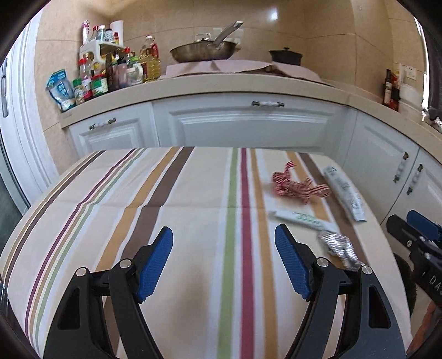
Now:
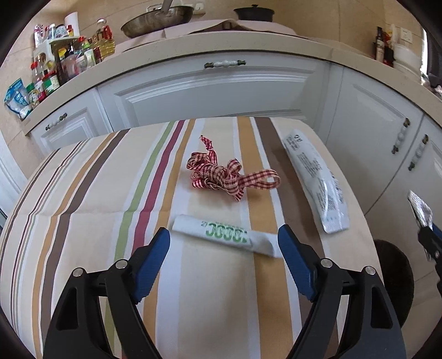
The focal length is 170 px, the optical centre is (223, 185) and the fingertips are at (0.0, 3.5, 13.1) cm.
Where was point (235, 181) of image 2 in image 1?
[308, 191]
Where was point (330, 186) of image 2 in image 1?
[356, 197]
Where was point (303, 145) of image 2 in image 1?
[338, 173]
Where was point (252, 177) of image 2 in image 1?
[316, 189]
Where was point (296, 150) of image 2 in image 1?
[333, 176]
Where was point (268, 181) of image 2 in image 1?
[324, 192]
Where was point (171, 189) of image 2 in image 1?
[259, 195]
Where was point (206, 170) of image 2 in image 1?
[287, 183]
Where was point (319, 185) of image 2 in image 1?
[349, 196]
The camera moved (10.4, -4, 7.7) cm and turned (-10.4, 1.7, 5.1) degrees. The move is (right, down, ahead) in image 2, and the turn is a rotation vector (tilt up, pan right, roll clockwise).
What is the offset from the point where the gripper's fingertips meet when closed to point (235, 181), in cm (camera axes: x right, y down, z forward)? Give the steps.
In image 1: (308, 191)
Lens distortion: too large to triangulate
Depth ≈ 14.2 cm
Right of the camera = (x − centre x) × depth ÷ focal length = (235 − 223) × 14.2 ÷ 170 = 1.0 cm
Down from the camera = (y − centre y) × depth ÷ focal length = (181 − 185) × 14.2 ÷ 170 = -0.3 cm
From the fingertips = (right, down, depth) − fingertips = (1.0, -0.3, 14.2) − (0.0, 3.5, 13.1) = (1.0, -3.8, 1.1) cm
Is that point where the fingertips would close? no
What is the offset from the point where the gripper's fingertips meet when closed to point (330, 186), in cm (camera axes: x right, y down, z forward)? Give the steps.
In image 1: (356, 197)
Lens distortion: significant, but it mostly cancels in the depth
Without the rotation = (356, 197) rotated by (10.4, -1.7, -5.1) degrees = (348, 155)
Parallax in y = 155 − 186 = -31 px
Pixels from centre = 155 − 185 = -30 px
Depth = (focal length × move down − pixels from centre × move ahead) ÷ parallax = (170 × (-4) − (-30) × 7.7) ÷ (-31) = (-680 − (-231)) ÷ (-31) = -449 ÷ (-31) = 14.5 cm
Right of the camera ≈ 10.7 cm
Down from the camera ≈ 0.1 cm
From the fingertips = (right, down, depth) − fingertips = (10.7, 0.1, 14.5) − (0.0, 3.5, 13.1) = (10.7, -3.4, 1.4) cm
Is that point where the fingertips would close? no
